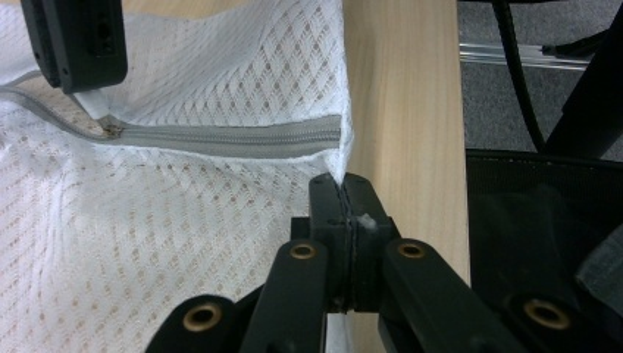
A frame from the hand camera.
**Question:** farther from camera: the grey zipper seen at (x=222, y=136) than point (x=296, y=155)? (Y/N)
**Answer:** Y.

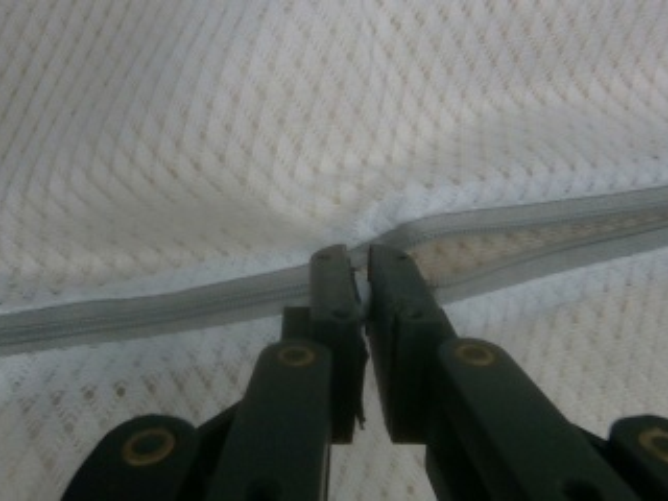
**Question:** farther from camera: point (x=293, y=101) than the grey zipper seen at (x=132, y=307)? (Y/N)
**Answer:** Y.

